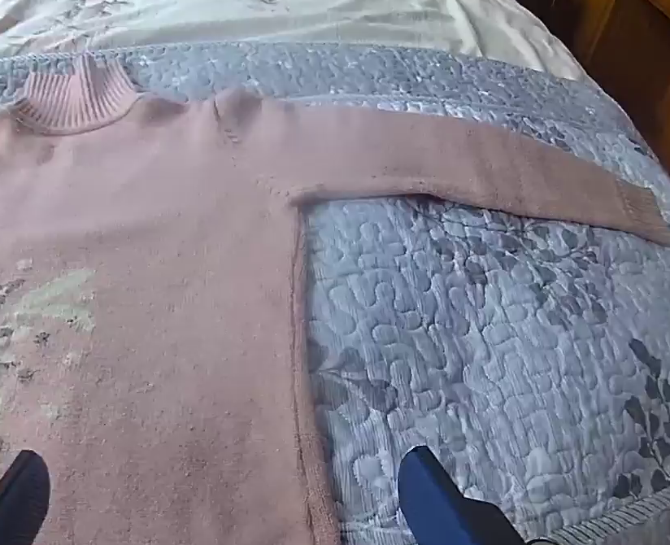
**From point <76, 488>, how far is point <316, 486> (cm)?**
approx. 15.1 centimetres

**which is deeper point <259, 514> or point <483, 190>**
point <483, 190>

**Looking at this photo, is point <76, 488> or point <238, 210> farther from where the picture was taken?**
point <238, 210>

